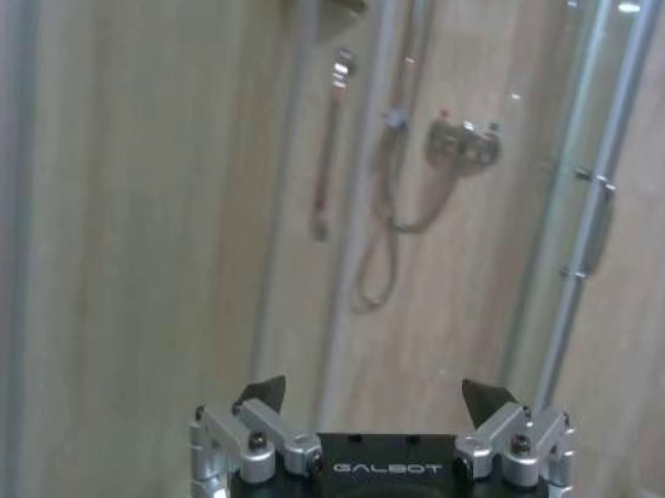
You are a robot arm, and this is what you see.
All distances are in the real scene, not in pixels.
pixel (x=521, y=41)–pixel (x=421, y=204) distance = 17.3 inches
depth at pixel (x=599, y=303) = 42.5 inches
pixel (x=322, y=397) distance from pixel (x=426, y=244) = 20.2 inches
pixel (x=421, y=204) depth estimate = 46.6 inches
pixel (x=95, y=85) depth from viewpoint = 25.1 inches
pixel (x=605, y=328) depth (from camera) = 42.5 inches
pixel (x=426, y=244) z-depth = 46.8 inches
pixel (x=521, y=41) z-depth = 42.7 inches
